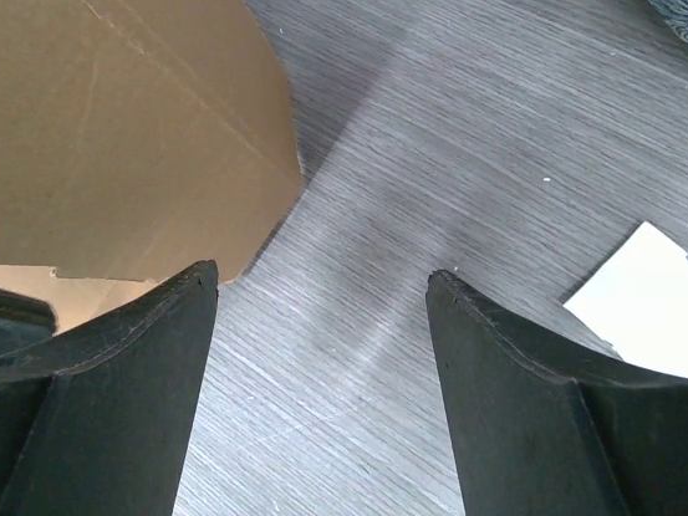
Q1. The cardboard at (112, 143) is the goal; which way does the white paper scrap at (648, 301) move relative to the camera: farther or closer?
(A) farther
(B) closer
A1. B

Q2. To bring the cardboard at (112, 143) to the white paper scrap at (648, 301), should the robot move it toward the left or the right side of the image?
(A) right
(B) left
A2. A

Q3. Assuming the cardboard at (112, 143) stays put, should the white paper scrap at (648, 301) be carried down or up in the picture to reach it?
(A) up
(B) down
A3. A

